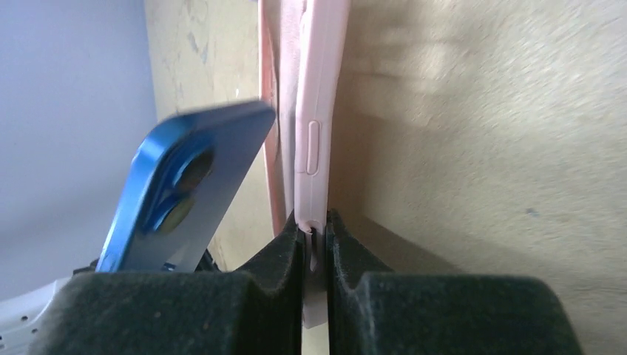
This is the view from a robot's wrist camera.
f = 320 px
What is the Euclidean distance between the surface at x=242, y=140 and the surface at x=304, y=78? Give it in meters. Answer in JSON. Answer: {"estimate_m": 0.041}
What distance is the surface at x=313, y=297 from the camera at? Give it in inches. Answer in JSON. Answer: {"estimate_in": 4.3}
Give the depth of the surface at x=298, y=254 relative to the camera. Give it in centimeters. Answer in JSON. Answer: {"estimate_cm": 9.2}
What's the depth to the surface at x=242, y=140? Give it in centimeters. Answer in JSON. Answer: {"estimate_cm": 12.2}
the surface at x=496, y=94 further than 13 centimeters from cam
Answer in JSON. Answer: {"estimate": false}
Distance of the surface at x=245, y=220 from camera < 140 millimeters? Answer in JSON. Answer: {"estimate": false}
